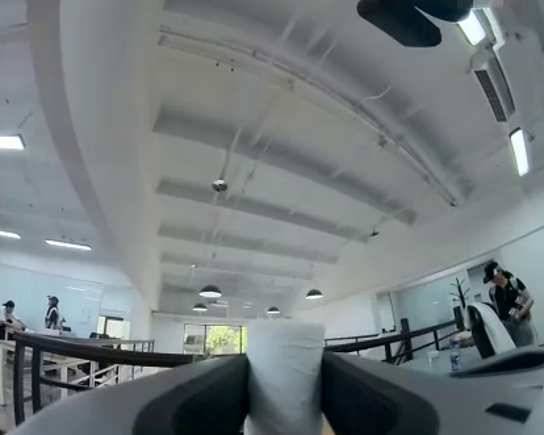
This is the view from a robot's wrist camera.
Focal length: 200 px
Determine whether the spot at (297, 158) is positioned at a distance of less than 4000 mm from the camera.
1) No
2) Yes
2)

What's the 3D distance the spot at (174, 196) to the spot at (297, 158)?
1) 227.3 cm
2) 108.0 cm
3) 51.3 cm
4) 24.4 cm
1)

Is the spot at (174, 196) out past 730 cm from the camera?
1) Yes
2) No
2)

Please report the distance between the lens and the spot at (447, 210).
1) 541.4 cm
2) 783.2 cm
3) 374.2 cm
3)

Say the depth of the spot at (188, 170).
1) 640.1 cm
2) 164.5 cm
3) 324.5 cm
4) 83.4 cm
3)

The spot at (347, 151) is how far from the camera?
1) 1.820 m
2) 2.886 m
2)

